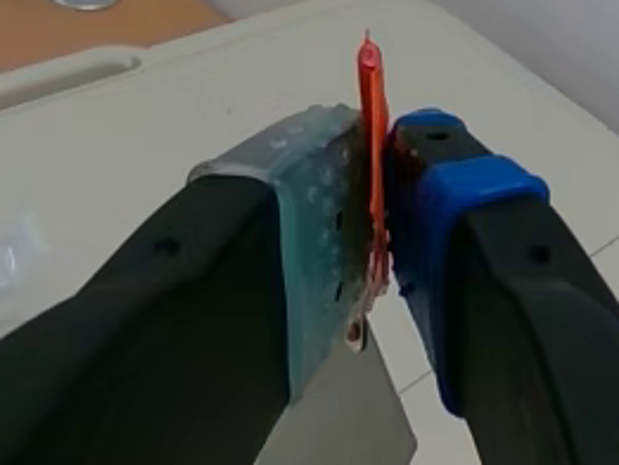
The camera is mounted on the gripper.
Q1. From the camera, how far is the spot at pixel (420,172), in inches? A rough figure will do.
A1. 4in

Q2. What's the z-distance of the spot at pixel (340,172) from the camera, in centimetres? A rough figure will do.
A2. 12cm

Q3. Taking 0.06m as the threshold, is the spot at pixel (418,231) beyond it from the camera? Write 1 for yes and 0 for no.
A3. 1

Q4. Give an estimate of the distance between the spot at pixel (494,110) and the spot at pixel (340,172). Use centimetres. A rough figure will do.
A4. 49cm

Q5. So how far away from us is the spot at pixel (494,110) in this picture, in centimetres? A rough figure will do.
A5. 59cm

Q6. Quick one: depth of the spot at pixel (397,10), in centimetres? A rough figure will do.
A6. 66cm

